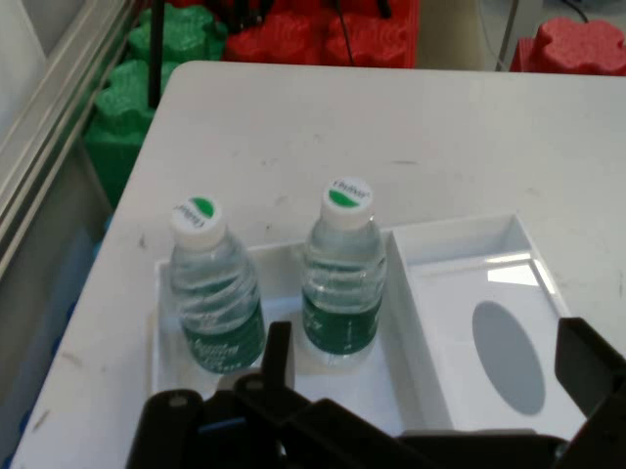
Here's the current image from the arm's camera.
Query: Does the cap at <199, 224> fit in 20 mm of space side to side?
Result: no
Query: Is the tray nearer the camera than the cap at <199, 224>, or is it the reverse?
Result: the cap
Query: What is the Euclidean distance between the bottle at <216, 297> and the cap at <199, 224>? I need it in millimeters.
Result: 61 mm
